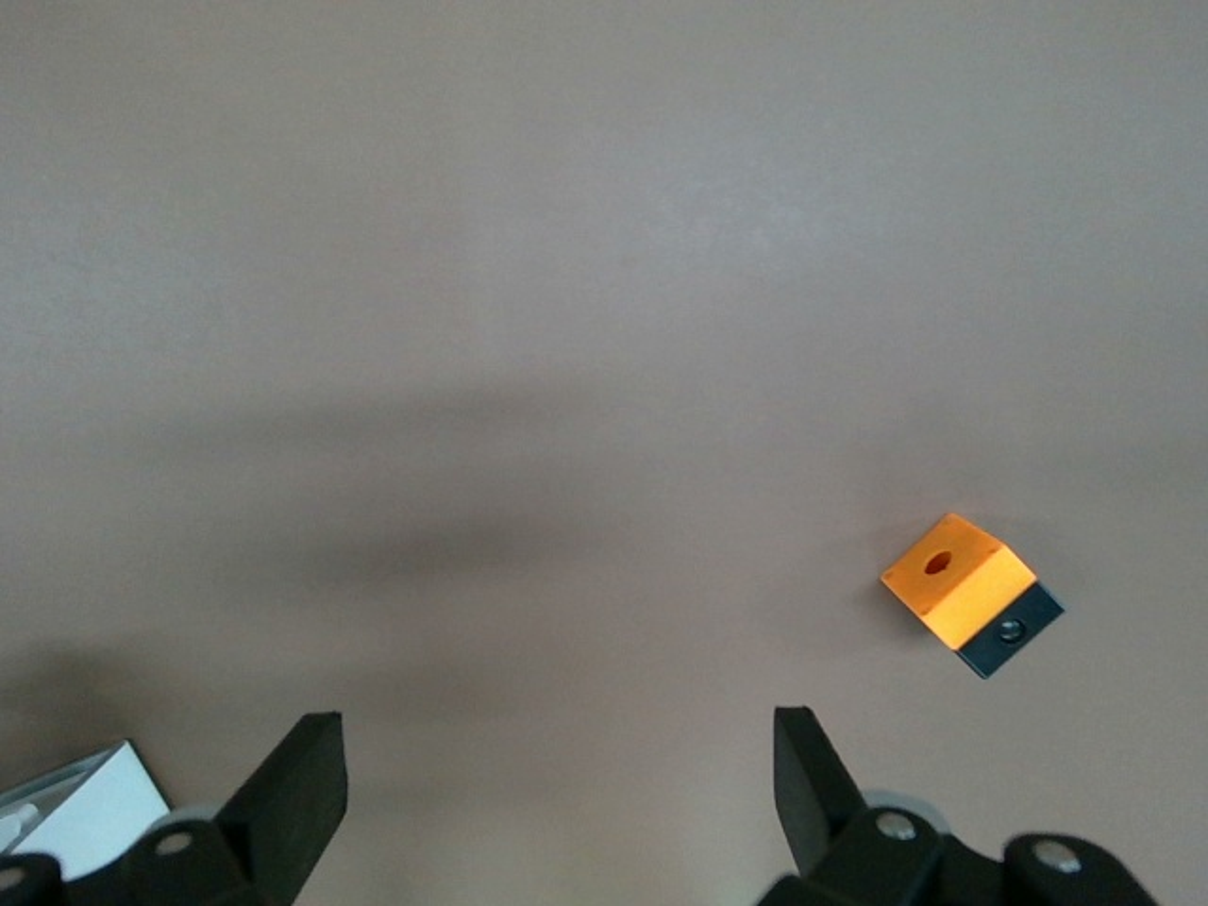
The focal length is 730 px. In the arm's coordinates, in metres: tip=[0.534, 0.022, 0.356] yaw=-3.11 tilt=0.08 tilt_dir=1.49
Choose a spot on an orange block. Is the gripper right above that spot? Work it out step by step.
Orange block: pixel (963, 589)
Going straight down, the gripper lands at: (592, 439)
Error right in the image: about 0.239 m
Error up in the image: about -0.091 m
Image right, in the arm's axes = (cos(yaw), sin(yaw)) = (cos(-3.11), sin(-3.11)) = (-1.000, -0.032)
Image up, in the arm's axes = (-sin(yaw), cos(yaw)) = (0.032, -1.000)
Move = error right * image right + error up * image up = 0.239 * (-1.000, -0.032) + (-0.091) * (0.032, -1.000) = (-0.242, 0.083) m
New position = tip + move = (0.534, 0.022) + (-0.242, 0.083) = (0.292, 0.105) m
Length of the move = sqrt((-0.242)^2 + 0.083^2) = 0.256 m
Lined up (within 0.02 m)? 0.256 >= 0.02, so no
